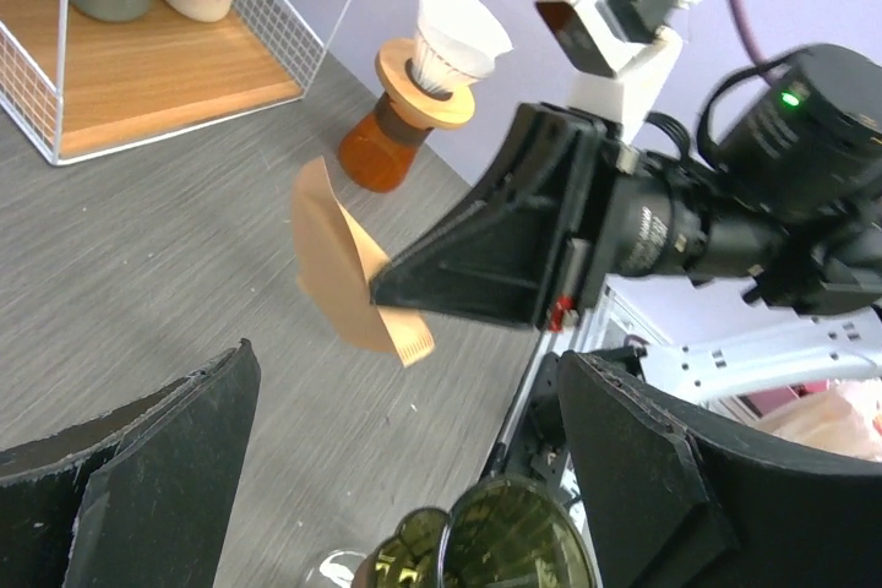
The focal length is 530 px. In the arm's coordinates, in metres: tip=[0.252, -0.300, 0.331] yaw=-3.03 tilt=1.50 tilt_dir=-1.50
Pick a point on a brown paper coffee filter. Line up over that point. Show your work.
Brown paper coffee filter: pixel (339, 254)
Going straight down, the gripper lands at: (186, 545)
Offset right in the picture ≈ 0.001 m
Offset up in the picture ≈ 0.090 m
Picture right, in the arm's axes = (cos(yaw), sin(yaw)) = (cos(-3.03), sin(-3.03)) = (-0.994, -0.111)
Picture up, in the arm's axes = (-sin(yaw), cos(yaw)) = (0.111, -0.994)
Move = offset right × picture right + offset up × picture up = 0.001 × (-0.994, -0.111) + 0.090 × (0.111, -0.994) = (0.009, -0.090) m
New position = tip + move = (0.252, -0.300) + (0.009, -0.090) = (0.261, -0.390) m
Distance to move = √(0.009² + (-0.090)²) = 0.090 m
Lined up before moving (within 0.02 m)? 0.090 ≥ 0.02, so no
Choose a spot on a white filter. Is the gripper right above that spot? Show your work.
White filter: pixel (462, 39)
Going straight down, the gripper lands at: (186, 545)
Offset right in the picture ≈ 0.101 m
Offset up in the picture ≈ 0.402 m
Picture right, in the arm's axes = (cos(yaw), sin(yaw)) = (cos(-3.03), sin(-3.03)) = (-0.994, -0.111)
Picture up, in the arm's axes = (-sin(yaw), cos(yaw)) = (0.111, -0.994)
Move = offset right × picture right + offset up × picture up = 0.101 × (-0.994, -0.111) + 0.402 × (0.111, -0.994) = (-0.056, -0.411) m
New position = tip + move = (0.252, -0.300) + (-0.056, -0.411) = (0.196, -0.711) m
Distance to move = √((-0.056)² + (-0.411)²) = 0.415 m
Lined up (within 0.02 m)? 0.415 ≥ 0.02, so no
